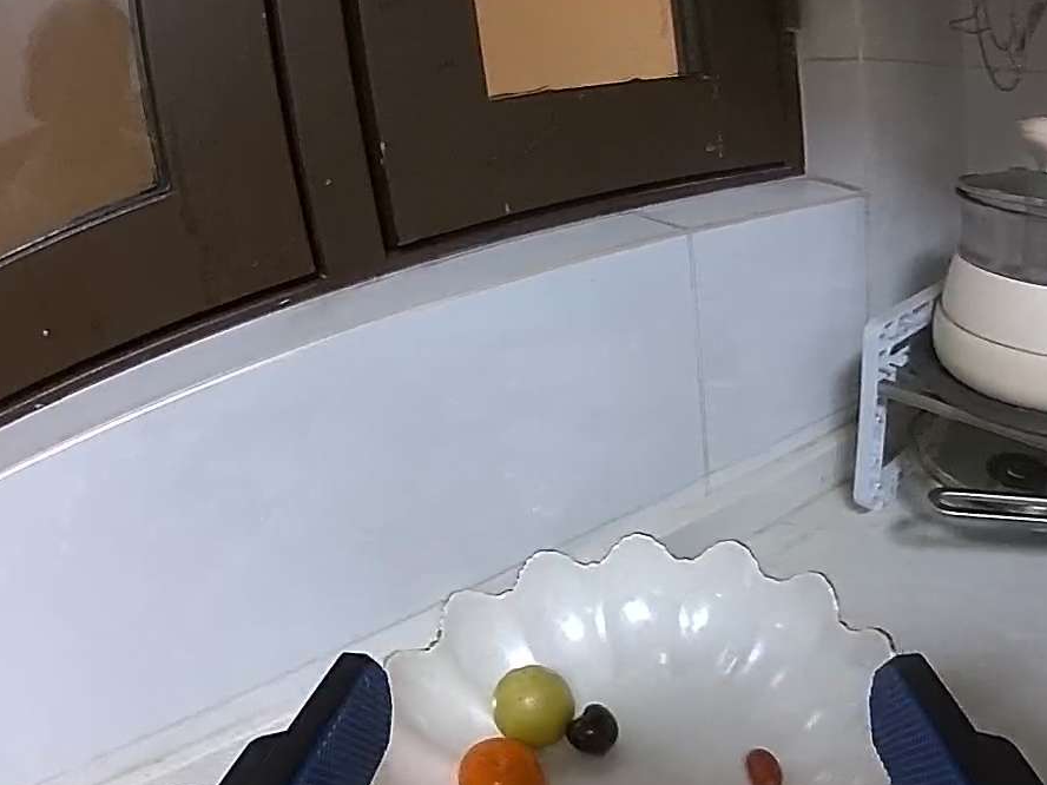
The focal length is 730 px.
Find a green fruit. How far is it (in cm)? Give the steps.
Position in the image: (535, 706)
Edge pixels: (493, 690), (571, 720)
Apparent size = √((571 − 493)² + (720 − 690)²) = 84 px
Physical size ≈ 4.8 cm
Distance = focal length × physical size ÷ apparent size = 730 × 4.8 ÷ 84 = 41.7 cm
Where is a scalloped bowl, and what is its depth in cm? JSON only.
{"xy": [638, 609], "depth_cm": 46.4}
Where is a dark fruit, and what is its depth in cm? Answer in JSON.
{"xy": [592, 729], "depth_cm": 39.1}
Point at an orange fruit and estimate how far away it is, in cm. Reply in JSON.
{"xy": [501, 773], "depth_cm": 35.5}
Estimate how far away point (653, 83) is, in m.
0.470
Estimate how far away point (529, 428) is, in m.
0.440
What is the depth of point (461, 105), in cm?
39.9
